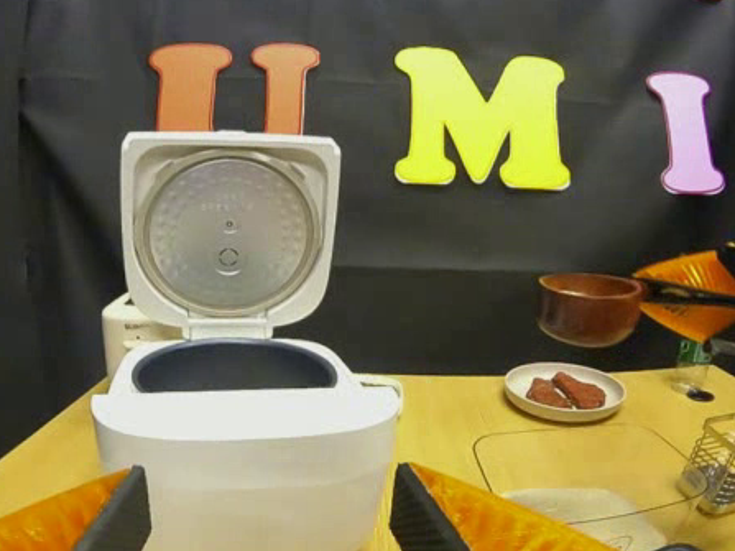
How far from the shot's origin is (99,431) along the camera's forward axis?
29.6cm

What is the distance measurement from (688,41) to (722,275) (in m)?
1.01

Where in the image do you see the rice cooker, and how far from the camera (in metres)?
(245, 453), 0.309 metres

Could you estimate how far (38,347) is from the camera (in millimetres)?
899

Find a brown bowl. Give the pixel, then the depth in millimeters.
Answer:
(589, 306), 352 millimeters

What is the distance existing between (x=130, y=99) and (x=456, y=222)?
68.2cm

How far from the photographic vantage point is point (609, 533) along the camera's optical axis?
0.41 metres

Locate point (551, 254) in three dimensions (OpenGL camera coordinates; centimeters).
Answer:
(36.7, 4.4, -99.6)

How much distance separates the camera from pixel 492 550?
101 mm

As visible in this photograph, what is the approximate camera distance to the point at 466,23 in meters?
0.93

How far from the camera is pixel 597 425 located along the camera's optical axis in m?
0.70

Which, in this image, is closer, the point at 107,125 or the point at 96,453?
the point at 96,453

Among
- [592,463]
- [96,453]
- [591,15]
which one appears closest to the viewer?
[96,453]

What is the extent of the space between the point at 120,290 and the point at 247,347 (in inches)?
20.32

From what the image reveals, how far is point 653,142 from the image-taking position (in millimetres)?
970

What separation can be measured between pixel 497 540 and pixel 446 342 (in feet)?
3.00

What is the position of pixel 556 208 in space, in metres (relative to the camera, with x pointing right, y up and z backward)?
(0.379, 0.146, -0.989)

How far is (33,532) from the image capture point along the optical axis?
0.291ft

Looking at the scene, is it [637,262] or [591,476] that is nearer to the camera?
[591,476]
